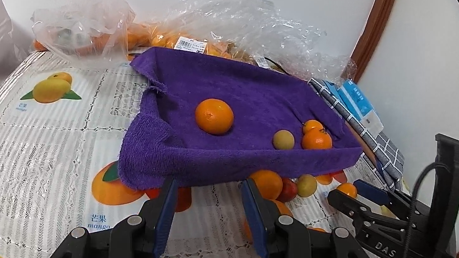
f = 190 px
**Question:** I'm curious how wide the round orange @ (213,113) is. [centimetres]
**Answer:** 4.1

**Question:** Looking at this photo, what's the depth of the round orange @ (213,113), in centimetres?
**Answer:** 19.6

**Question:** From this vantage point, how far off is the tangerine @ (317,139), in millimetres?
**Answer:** 225

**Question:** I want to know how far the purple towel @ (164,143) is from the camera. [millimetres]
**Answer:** 133

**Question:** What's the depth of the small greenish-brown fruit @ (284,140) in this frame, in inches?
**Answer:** 8.5

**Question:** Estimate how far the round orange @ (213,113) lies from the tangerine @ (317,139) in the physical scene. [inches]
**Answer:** 5.6

